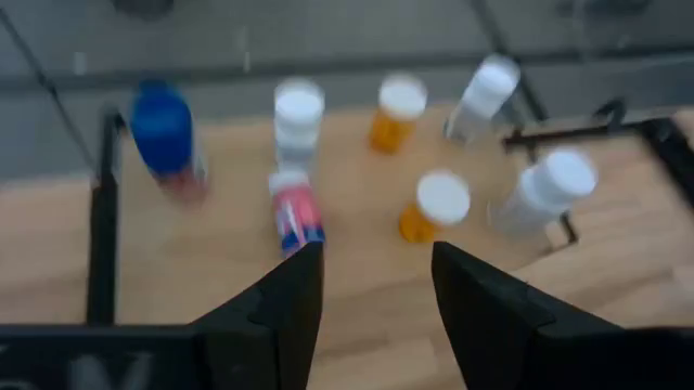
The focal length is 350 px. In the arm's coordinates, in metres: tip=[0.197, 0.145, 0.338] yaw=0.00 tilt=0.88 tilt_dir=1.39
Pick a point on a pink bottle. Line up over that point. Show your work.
Pink bottle: pixel (295, 215)
Spot straight below the gripper: (311, 341)
Error right in the image: about -0.022 m
Error up in the image: about 0.093 m
Image right, in the arm's axes = (cos(yaw), sin(yaw)) = (cos(0.00), sin(0.00)) = (1.000, 0.000)
Image up, in the arm's axes = (-sin(yaw), cos(yaw)) = (0.000, 1.000)
Move = error right * image right + error up * image up = -0.022 * (1.000, 0.000) + 0.093 * (0.000, 1.000) = (-0.022, 0.093) m
Target = tip + move = (0.197, 0.145) + (-0.022, 0.093) = (0.175, 0.238) m
Distance to move = sqrt((-0.022)^2 + 0.093^2) = 0.096 m
Lined up to begin with (within 0.02 m)? 0.096 >= 0.02, so no
